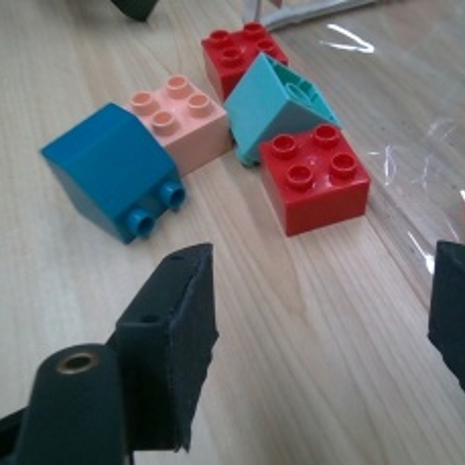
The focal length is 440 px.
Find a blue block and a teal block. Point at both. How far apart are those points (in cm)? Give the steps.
Blue block: at (114, 167), depth: about 15.0 cm
Teal block: at (279, 104), depth: about 15.9 cm
Difference in the image plane: about 6.1 cm
Depth difference = 15.9 - 15.0 = 0.9 cm
Straight-line distance = sqrt(difference in the image plane^2 + depth difference^2) = sqrt(6.1^2 + 0.9^2) = 6.2 cm
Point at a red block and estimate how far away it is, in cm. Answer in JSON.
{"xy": [313, 175], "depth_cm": 15.0}
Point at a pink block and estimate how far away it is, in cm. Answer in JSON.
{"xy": [181, 120], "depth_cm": 17.1}
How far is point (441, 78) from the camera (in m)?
0.21
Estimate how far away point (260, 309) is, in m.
0.15
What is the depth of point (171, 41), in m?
0.24
